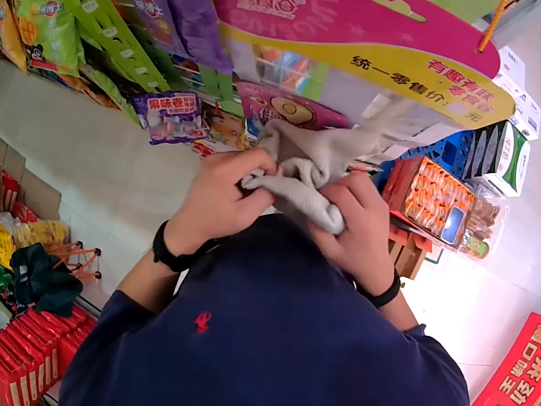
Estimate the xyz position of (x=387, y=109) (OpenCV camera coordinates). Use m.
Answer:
(0.115, -0.090, 0.242)

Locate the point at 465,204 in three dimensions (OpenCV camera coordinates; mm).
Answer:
(884, 24, 1029)

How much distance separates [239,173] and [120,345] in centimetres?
20.9

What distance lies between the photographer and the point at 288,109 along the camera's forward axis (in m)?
0.306

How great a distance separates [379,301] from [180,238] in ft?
0.879

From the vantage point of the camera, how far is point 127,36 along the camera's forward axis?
0.736 ft

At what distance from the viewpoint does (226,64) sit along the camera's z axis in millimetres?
214

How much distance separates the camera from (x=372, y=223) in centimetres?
27.3

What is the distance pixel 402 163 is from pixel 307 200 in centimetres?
123.5

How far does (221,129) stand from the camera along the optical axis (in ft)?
1.841

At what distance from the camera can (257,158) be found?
278 mm

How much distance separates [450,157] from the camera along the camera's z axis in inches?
53.51

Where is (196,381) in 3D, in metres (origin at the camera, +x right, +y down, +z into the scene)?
(-0.057, 0.138, 0.175)

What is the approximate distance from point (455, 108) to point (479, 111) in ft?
0.064

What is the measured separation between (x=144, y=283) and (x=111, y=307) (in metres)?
0.058

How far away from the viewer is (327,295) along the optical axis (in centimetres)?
28.1

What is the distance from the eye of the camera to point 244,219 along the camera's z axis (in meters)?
0.281
